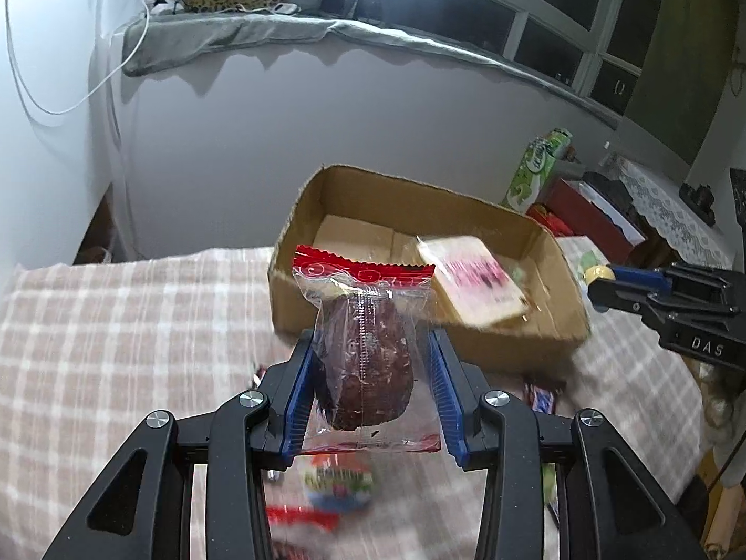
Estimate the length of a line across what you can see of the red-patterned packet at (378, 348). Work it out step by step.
True size ≈ 3.9 cm
Edge pixels: (314, 351), (428, 346)
Apparent size = √((428 − 314)² + (351 − 346)²) = 114 px
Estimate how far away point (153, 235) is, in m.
0.65
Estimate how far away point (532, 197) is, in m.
0.89
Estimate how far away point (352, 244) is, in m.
0.33
